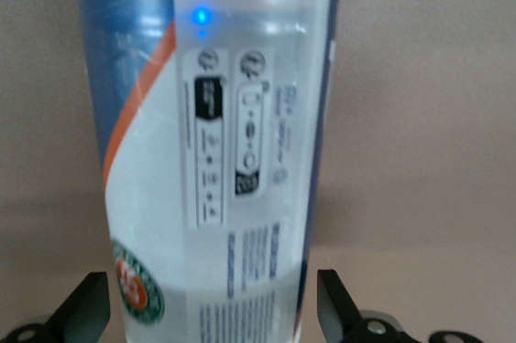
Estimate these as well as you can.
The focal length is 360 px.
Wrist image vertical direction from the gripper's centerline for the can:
up
